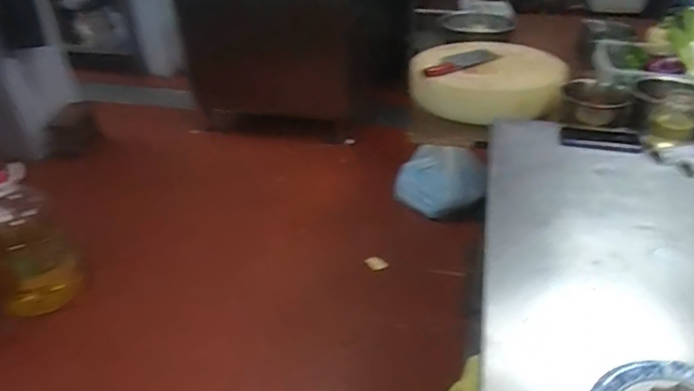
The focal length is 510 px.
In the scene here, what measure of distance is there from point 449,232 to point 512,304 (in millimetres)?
1310

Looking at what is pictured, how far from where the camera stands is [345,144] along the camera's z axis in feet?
8.017

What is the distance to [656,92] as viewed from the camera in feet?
3.846

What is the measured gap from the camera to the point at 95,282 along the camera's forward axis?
176.1cm

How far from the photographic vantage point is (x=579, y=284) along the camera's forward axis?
742 mm

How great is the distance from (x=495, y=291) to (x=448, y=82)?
0.736m

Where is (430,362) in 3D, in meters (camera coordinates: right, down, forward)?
(0.253, 0.506, 1.540)

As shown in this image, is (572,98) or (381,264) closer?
(572,98)

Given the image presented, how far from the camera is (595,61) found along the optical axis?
4.463 feet

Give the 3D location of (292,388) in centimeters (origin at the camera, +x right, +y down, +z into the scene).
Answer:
(-15.7, 55.1, 145.4)

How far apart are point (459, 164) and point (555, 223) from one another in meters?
1.312

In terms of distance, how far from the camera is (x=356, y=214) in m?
2.173

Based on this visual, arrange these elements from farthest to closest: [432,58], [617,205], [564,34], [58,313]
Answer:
[564,34]
[58,313]
[432,58]
[617,205]

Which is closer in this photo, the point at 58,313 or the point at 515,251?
the point at 515,251

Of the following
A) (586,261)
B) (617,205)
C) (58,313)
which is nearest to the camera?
(586,261)

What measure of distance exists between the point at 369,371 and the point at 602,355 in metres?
0.978

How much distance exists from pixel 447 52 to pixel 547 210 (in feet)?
2.356

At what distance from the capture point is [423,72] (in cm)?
132.9

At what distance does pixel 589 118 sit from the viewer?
1.161m

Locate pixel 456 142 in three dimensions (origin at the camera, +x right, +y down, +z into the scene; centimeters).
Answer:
(27.6, -13.3, 128.4)

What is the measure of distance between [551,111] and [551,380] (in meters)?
0.820

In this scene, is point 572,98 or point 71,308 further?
point 71,308

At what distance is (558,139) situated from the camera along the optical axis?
3.523ft
